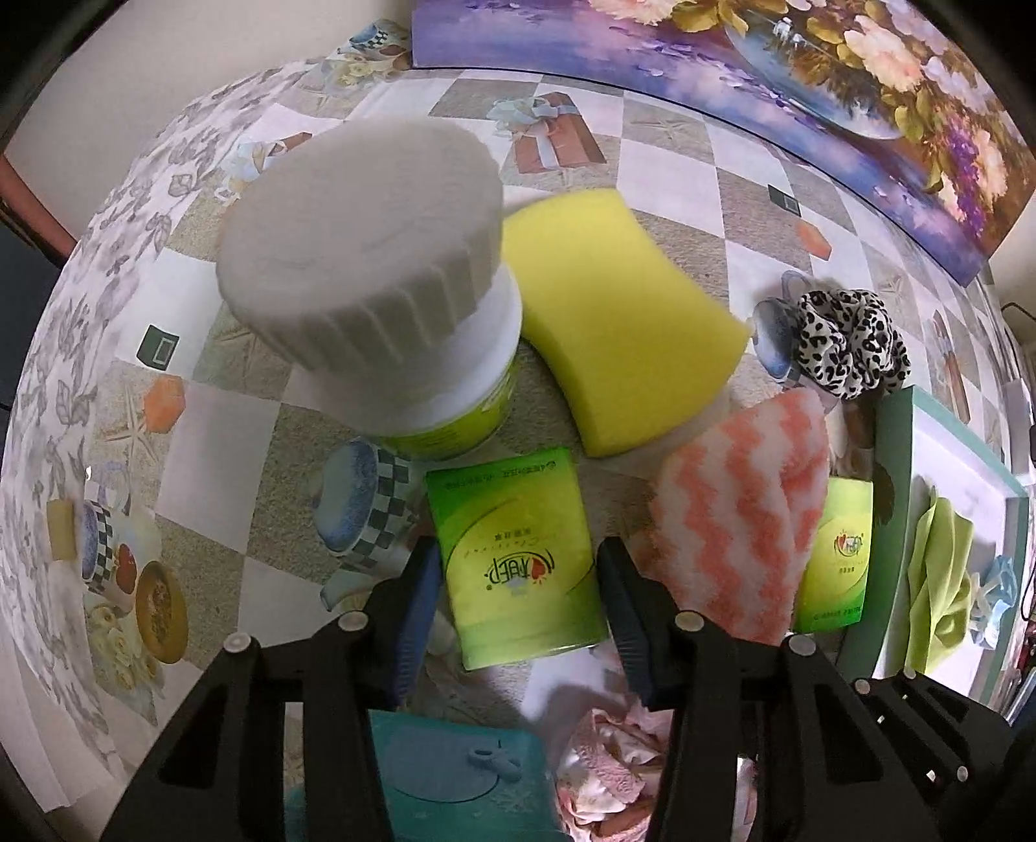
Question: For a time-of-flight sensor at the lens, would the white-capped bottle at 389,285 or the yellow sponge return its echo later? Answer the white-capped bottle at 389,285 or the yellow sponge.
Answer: The yellow sponge

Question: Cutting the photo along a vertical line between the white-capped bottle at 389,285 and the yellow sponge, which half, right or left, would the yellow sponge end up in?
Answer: Right

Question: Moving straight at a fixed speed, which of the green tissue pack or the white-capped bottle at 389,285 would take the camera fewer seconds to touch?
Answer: The white-capped bottle

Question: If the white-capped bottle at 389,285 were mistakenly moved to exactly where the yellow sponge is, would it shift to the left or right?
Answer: Right

